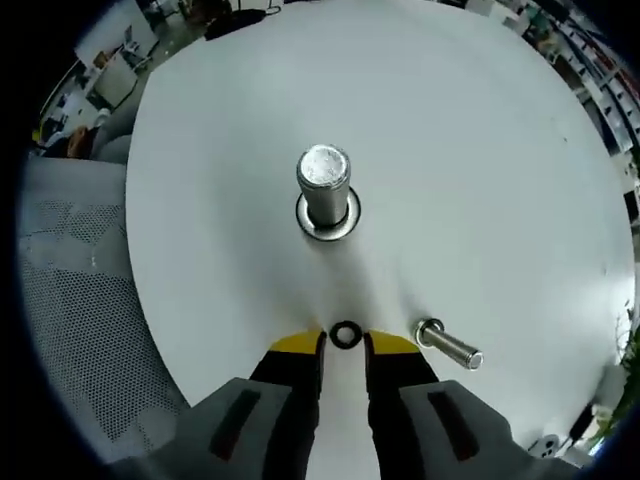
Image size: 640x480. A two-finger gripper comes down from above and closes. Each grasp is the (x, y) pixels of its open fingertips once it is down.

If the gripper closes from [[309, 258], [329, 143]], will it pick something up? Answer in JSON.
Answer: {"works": true}

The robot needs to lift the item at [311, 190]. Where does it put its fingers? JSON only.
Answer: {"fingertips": [[286, 201], [366, 188]]}

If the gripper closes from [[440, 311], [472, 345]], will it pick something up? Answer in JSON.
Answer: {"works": true}

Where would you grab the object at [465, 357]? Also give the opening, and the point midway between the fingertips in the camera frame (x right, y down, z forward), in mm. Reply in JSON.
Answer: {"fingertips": [[428, 368], [462, 317]], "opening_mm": 32, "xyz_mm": [57, 53, 89]}

